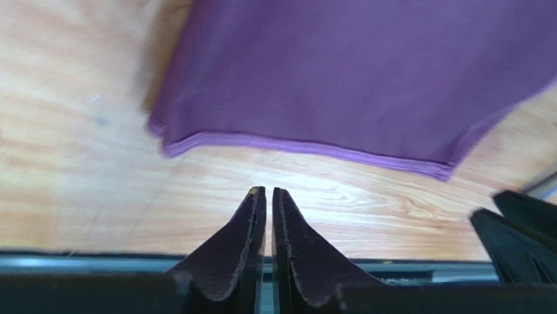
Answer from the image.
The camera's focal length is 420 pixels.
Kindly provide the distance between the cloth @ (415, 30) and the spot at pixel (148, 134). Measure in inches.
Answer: 5.7 inches.
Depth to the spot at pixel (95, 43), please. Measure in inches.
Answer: 6.4 inches.
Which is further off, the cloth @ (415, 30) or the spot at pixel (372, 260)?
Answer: The spot at pixel (372, 260).
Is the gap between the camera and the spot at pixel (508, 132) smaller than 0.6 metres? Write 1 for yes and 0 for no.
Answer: 1
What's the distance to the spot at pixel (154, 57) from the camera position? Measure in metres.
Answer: 0.177 metres.
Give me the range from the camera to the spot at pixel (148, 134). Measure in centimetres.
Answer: 20.8 centimetres.
